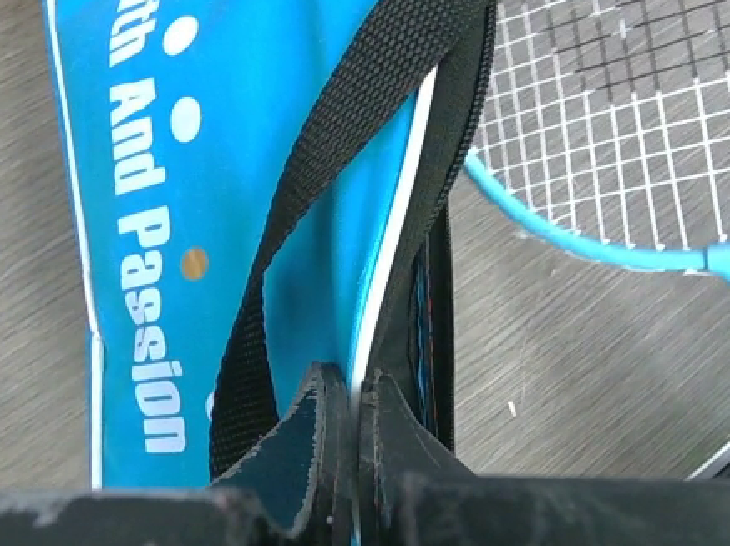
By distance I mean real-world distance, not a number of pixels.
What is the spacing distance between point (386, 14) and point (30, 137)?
209 mm

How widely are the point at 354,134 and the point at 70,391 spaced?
20.6 centimetres

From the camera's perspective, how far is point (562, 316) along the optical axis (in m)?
0.35

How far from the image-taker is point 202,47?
0.585 ft

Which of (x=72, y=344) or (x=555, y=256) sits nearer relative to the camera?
(x=72, y=344)

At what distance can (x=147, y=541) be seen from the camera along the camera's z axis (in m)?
0.03

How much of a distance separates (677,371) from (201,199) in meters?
0.30

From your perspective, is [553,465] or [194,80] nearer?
[194,80]

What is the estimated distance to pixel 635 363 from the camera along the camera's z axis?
1.184ft

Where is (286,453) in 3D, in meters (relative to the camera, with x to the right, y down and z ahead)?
(-0.011, 0.025, 0.089)

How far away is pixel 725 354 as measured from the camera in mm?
379

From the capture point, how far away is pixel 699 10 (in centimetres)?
38.5

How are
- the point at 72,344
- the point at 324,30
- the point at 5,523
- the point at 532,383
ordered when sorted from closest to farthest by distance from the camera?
the point at 5,523 → the point at 324,30 → the point at 72,344 → the point at 532,383

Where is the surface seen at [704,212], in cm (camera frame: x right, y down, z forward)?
(19.6, -3.5, 37.9)

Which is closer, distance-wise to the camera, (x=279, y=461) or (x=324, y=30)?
(x=279, y=461)

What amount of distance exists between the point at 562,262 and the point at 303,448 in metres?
0.29

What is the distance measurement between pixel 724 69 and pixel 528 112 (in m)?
0.14

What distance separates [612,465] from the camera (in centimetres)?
35.4

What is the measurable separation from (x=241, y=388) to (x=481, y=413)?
0.21 meters

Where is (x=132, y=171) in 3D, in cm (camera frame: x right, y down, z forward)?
(-6.9, -3.0, 19.7)

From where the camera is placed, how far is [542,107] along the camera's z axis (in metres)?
0.35

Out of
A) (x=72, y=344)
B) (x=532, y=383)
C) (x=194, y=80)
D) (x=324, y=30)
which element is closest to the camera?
(x=324, y=30)

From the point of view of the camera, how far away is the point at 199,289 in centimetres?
18.3
